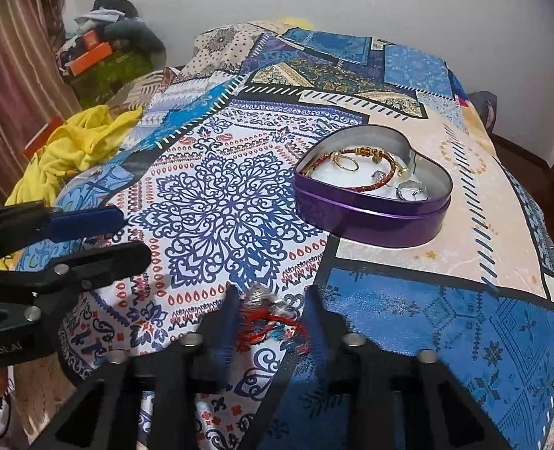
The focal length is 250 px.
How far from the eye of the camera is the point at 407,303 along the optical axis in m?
0.110

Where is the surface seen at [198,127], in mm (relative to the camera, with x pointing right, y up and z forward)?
(-81, 103, 236)

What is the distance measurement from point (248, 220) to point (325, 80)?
0.784ft

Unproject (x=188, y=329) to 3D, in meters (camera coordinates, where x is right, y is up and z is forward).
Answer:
(-0.047, -0.056, 0.118)

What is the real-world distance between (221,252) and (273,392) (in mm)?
90

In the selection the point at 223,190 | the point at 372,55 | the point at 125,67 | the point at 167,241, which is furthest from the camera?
the point at 125,67

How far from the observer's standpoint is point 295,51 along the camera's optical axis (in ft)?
1.574

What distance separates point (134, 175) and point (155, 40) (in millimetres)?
1678

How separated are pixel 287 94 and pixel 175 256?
0.236m

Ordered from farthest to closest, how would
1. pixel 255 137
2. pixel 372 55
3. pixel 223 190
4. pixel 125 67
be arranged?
1. pixel 125 67
2. pixel 372 55
3. pixel 255 137
4. pixel 223 190

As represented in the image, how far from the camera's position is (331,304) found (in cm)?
12.0

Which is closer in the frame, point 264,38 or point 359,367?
point 359,367

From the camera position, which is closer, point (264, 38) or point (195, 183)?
point (195, 183)

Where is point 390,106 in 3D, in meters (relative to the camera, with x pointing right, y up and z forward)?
(0.140, 0.146, 0.254)

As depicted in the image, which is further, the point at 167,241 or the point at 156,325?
the point at 167,241

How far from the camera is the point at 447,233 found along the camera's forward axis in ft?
0.433

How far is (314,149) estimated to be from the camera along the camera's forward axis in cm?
16.1

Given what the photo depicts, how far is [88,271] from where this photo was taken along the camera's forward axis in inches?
3.26

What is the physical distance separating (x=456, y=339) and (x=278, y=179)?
16.3cm

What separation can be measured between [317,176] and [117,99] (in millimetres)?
1211

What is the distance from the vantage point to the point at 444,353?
0.087m

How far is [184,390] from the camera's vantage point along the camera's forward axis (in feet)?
0.166

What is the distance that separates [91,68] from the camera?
92.9cm
